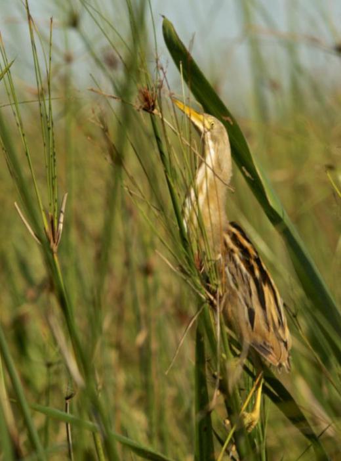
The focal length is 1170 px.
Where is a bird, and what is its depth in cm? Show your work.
Position in the image: (235, 258)
Edges: (188, 106), (256, 423)
Apparent span = sqrt((256 - 188)**2 + (423 - 106)**2) = 324 px
True span ~ 32.0 cm
Distance from the camera = focal length * true span / apparent span = 1170 * 32.0 / 324 = 115.6 cm
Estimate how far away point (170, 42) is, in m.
1.021
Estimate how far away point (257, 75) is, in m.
1.633
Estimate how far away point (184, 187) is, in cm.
95.6
